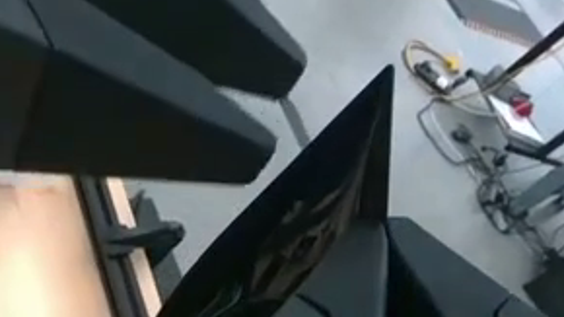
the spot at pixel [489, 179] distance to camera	310cm
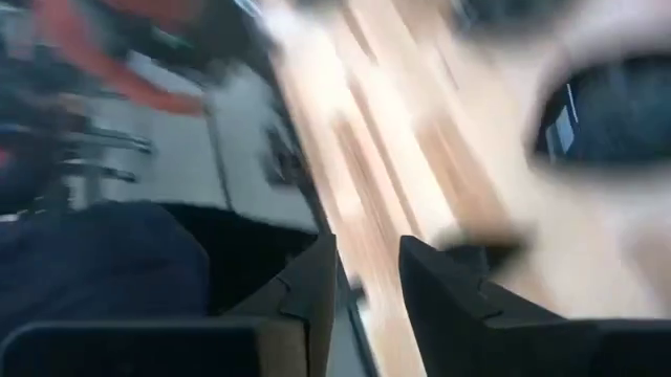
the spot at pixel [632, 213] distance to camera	22cm
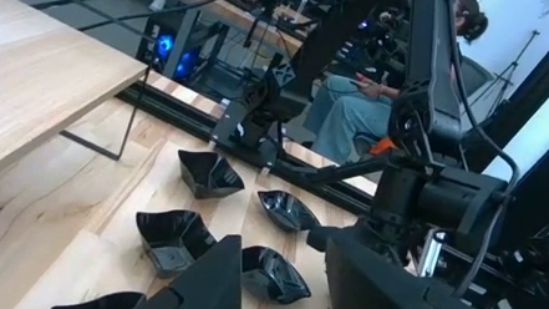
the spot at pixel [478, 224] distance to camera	40cm
